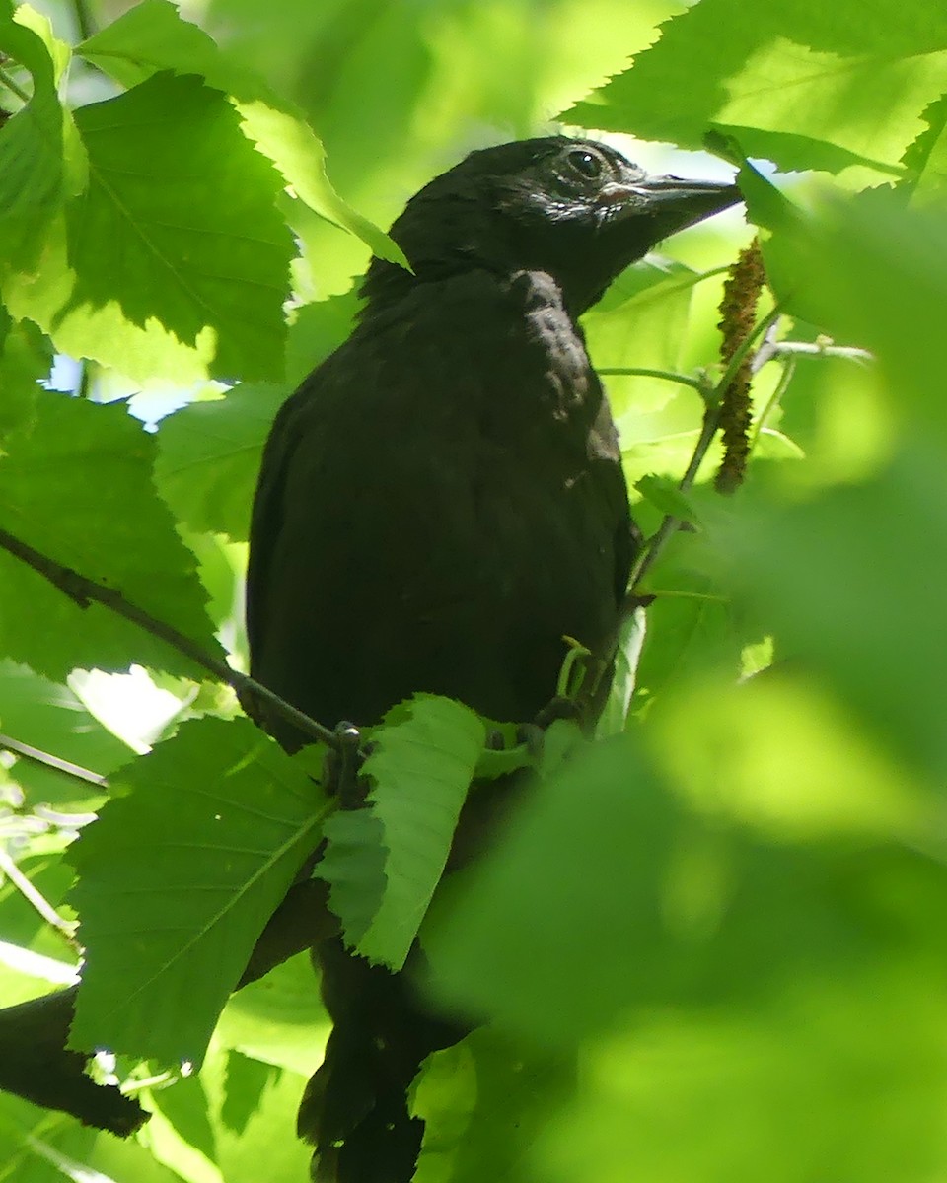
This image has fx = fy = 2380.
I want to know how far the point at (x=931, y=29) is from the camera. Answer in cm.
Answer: I'd say 38.3 cm.
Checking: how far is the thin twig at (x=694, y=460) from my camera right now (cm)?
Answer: The camera is 42.8 cm from the thin twig at (x=694, y=460).
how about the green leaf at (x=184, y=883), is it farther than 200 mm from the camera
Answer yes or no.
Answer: yes
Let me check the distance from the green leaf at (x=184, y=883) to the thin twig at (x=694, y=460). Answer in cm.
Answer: That's roughly 12.6 cm.
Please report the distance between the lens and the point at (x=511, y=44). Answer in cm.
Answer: 53.9 cm.
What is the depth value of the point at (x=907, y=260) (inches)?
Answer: That's 9.0 in.
